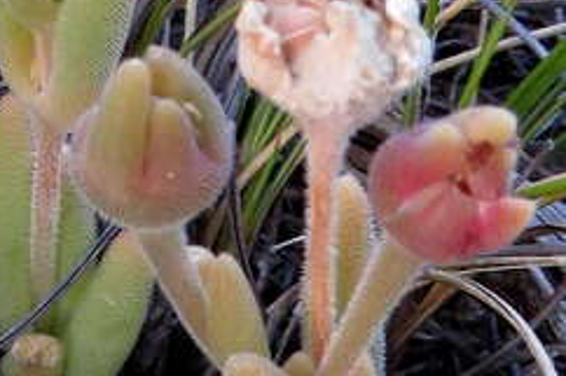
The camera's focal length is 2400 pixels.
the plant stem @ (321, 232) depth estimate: 15.3cm
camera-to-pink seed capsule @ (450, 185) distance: 14.0cm
